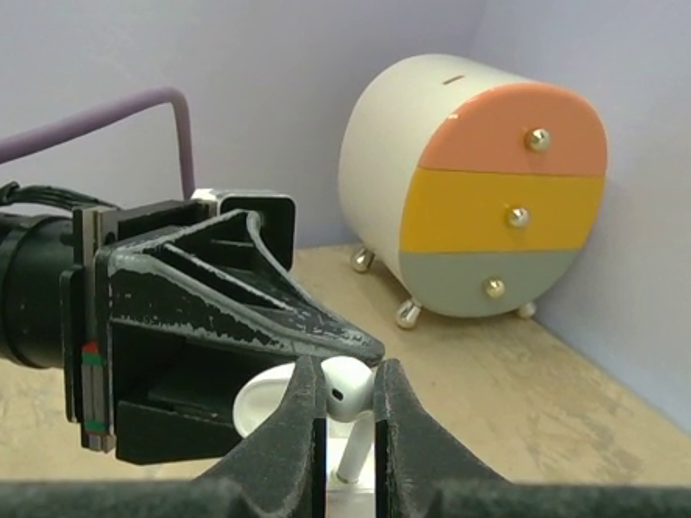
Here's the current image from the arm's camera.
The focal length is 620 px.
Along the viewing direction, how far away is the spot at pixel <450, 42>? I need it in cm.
The depth is 79 cm.
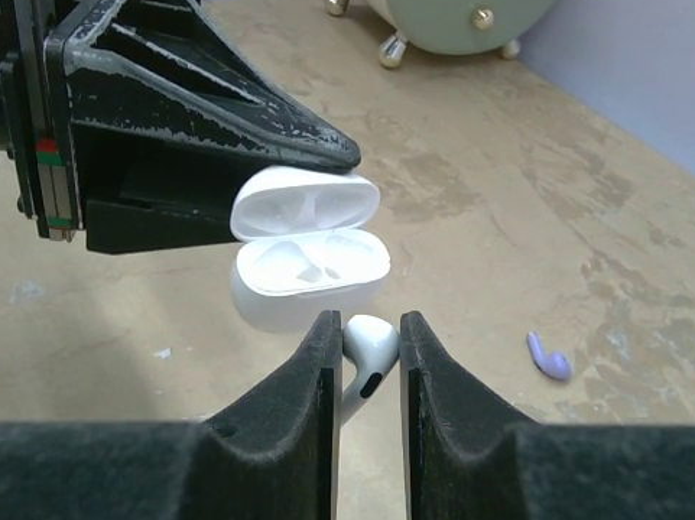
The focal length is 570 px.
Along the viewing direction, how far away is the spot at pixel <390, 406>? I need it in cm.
The depth is 29 cm.
